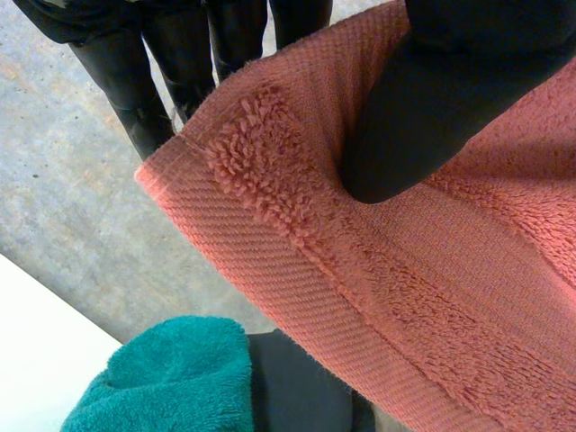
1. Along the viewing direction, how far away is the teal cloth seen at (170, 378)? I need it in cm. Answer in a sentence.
The depth is 25.4cm.
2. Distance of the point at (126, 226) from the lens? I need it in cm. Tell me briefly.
57.0cm or so.
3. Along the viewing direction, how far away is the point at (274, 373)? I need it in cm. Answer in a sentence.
The point at (274, 373) sits about 29.6cm away.
